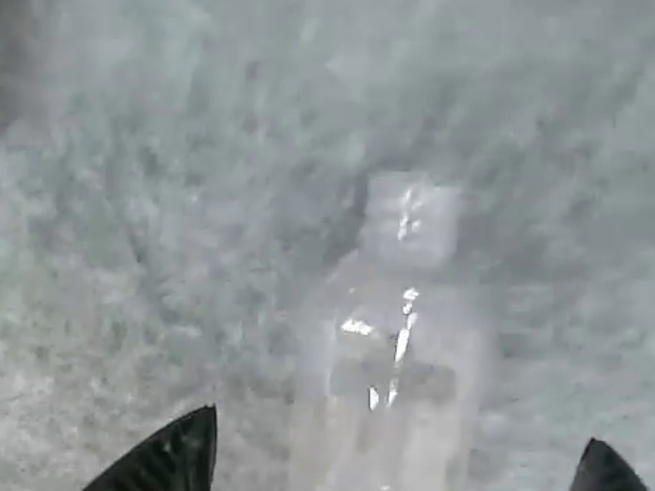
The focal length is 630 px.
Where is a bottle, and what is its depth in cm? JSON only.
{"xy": [394, 353], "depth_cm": 16.0}
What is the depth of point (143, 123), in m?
0.138
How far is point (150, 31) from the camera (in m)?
0.131
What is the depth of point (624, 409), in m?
0.167
